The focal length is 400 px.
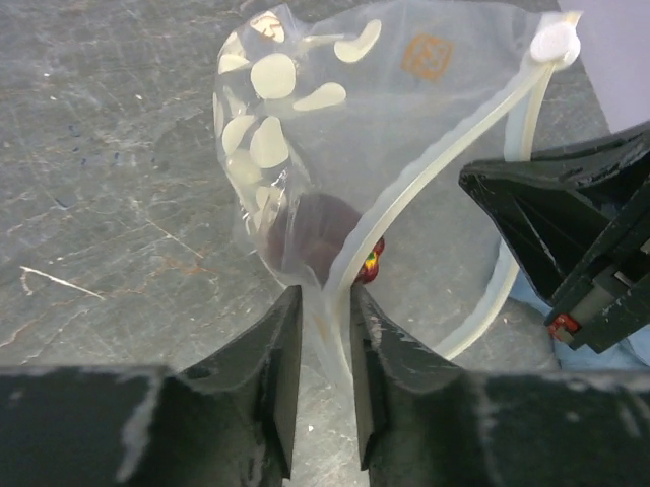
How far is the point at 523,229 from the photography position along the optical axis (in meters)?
0.18

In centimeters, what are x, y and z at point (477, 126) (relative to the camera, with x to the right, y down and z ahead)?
(5.3, -4.2, 14.4)

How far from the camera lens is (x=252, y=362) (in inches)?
3.16

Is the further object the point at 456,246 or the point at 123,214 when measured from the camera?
the point at 456,246

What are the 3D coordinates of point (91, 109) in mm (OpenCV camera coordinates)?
(-226, -126, 370)

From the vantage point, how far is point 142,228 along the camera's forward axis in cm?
36.0

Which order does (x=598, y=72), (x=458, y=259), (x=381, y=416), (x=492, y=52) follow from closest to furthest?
(x=381, y=416) → (x=492, y=52) → (x=458, y=259) → (x=598, y=72)

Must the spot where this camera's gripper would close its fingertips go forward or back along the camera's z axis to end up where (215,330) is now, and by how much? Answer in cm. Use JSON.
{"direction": "forward", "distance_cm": 21.2}

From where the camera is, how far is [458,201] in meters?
0.48

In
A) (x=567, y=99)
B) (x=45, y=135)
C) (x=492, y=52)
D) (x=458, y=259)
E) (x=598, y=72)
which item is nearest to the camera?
(x=492, y=52)

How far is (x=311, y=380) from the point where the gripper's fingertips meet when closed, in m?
0.25

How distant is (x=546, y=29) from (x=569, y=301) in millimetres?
103

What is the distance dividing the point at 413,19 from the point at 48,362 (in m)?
0.36

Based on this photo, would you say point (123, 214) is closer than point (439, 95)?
No

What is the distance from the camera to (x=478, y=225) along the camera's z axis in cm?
47.7

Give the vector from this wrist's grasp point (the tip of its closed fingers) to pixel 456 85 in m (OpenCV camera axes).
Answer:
(0.056, -0.087, 0.019)

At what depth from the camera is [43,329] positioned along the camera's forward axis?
0.32 m

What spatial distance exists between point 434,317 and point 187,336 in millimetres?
253

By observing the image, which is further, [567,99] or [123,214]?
[567,99]

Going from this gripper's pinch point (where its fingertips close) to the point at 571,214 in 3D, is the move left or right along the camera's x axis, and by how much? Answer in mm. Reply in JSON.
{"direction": "right", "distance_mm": 95}

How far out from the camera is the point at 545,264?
0.580ft

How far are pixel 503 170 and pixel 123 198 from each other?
325 mm

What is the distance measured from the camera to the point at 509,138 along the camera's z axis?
6.85 inches

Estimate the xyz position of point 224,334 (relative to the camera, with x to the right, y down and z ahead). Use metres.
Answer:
(-0.097, 0.084, 0.362)

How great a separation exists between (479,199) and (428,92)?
6.1 centimetres

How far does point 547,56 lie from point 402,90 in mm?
62

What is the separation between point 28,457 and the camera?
2.9 centimetres
